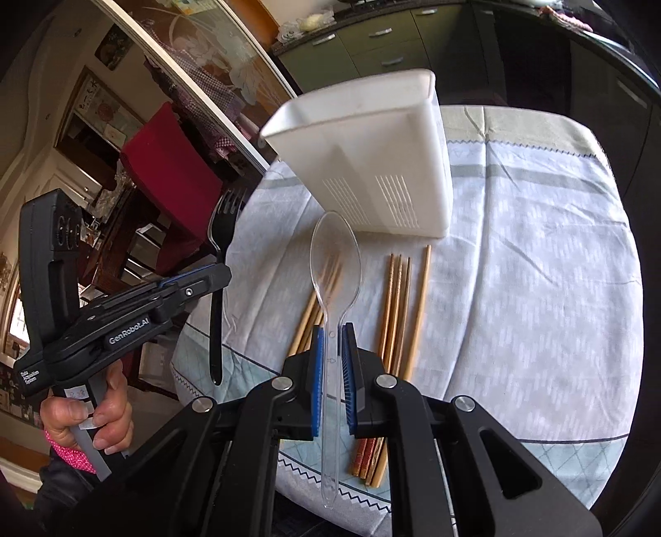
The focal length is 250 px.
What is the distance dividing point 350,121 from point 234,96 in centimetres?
107.2

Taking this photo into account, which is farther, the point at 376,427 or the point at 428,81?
the point at 428,81

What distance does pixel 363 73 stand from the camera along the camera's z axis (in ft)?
4.115

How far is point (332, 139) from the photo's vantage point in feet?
0.549

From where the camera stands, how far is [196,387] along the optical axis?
315mm

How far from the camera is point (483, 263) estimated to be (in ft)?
0.703

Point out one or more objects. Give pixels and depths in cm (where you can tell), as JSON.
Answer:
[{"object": "red chair", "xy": [165, 165], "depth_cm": 82.2}, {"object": "white slotted utensil holder", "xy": [372, 161], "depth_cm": 17.8}, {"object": "clear plastic spoon", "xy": [336, 258]}, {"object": "pale patterned cloth", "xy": [537, 256], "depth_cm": 18.7}]

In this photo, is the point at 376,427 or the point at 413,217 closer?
the point at 376,427

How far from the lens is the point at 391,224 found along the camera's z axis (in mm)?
255

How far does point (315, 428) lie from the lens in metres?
0.067

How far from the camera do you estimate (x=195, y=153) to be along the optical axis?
103.3cm

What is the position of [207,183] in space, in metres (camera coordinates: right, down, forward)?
(-0.607, -0.446, 1.118)

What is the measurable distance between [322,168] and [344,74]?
1597 millimetres

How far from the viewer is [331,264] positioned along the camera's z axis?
15.7cm

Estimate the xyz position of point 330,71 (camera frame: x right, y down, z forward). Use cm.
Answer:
(1.5, -128.6, 125.2)

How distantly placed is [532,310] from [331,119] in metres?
0.229

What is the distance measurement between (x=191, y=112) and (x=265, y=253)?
40.20 inches

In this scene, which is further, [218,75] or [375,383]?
[218,75]
